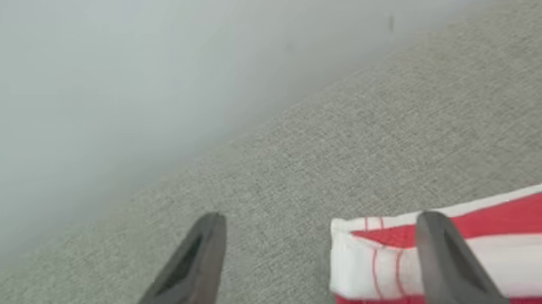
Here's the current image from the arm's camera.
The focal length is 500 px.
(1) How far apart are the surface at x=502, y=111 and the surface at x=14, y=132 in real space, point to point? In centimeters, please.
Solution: 25.3 centimeters
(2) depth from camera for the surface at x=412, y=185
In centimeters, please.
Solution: 16.7 centimeters
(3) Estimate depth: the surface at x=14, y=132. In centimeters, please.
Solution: 28.5 centimeters
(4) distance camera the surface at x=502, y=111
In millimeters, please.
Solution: 185 millimeters
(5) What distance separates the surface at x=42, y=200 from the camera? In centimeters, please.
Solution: 31.5 centimeters
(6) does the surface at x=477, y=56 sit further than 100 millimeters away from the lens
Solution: Yep
